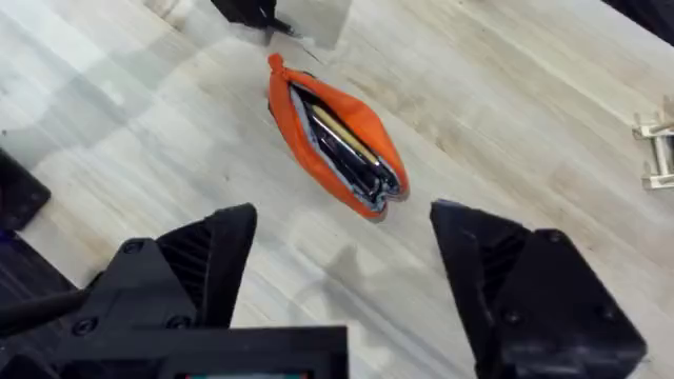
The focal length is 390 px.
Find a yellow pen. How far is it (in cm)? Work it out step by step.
Position in the image: (345, 134)
Opposite edges: (311, 105), (379, 164)
Size in the image = sqrt((379 - 311)^2 + (164 - 105)^2) = 90 px
Real size: about 11.0 cm
Depth = focal length * real size / size in the image = 390 * 11.0 / 90 = 47.7 cm
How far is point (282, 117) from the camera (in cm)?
49.5
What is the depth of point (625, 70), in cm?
53.1
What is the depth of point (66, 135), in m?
0.55
